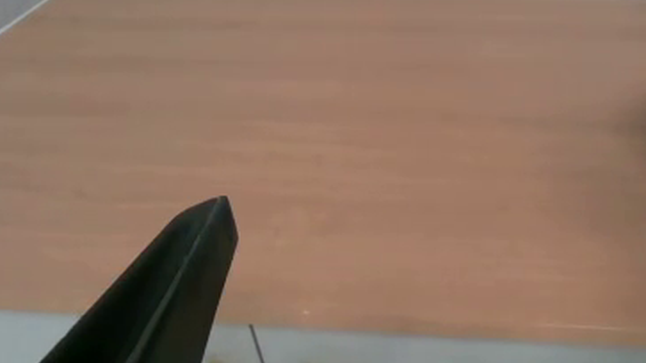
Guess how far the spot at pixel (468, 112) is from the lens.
573 mm.
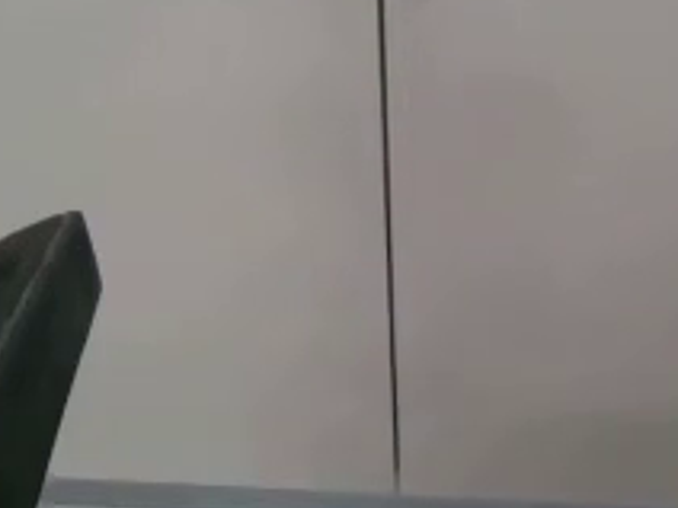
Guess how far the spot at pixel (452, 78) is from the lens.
509 mm.
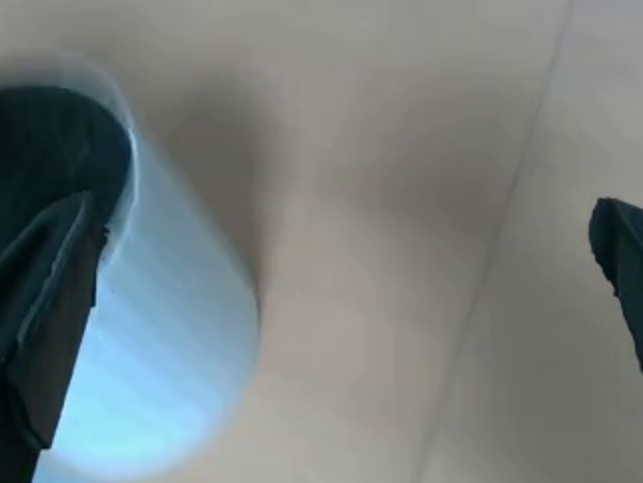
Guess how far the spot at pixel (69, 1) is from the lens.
715 mm.
